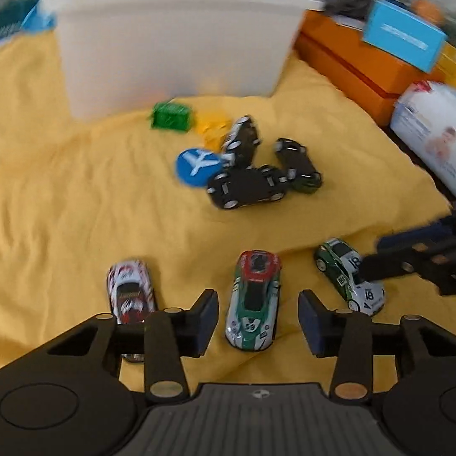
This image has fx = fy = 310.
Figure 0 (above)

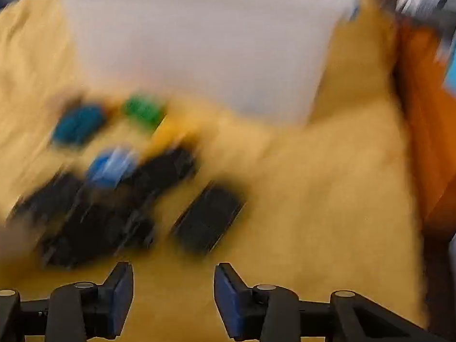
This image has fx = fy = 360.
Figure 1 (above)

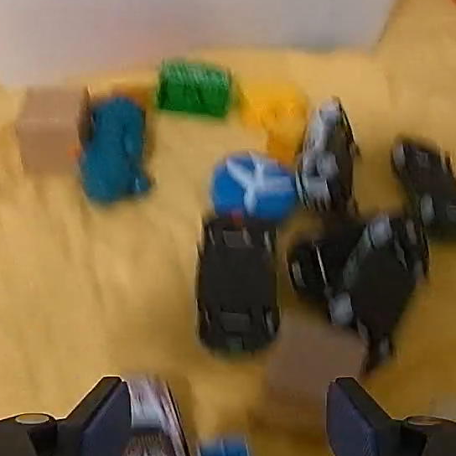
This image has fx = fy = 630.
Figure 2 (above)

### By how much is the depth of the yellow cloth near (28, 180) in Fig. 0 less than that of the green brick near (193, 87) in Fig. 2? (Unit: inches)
3.7

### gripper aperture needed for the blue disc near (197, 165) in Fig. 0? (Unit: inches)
1.5

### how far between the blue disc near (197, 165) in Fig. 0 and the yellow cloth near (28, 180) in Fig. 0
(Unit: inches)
5.8

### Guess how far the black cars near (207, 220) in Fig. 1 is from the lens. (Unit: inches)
9.0

